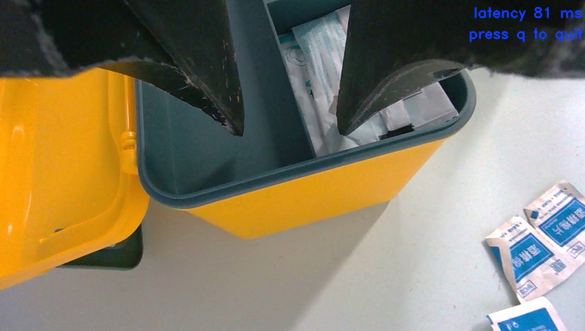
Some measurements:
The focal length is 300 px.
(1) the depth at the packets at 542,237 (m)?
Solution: 0.220
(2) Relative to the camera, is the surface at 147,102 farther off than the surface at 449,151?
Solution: no
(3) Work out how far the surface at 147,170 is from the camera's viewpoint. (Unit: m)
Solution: 0.133
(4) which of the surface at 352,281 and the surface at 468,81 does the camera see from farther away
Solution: surface at 352,281
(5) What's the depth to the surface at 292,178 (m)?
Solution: 0.122
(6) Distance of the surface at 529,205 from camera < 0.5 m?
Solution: yes
